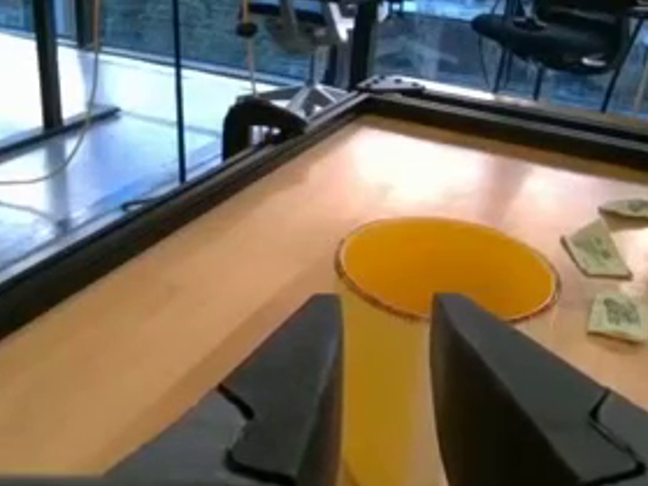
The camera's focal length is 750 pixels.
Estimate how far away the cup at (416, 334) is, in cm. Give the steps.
True span ≈ 11.6 cm
Opposite edges: (350, 472), (470, 223)
Span in pixels = √((470 - 350)² + (472 - 223)²) = 276 px
Distance = focal length · true span / span in pixels = 750 · 11.6 / 276 = 31.5 cm
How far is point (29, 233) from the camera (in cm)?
209.0
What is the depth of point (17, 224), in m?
2.145
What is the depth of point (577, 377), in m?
0.078
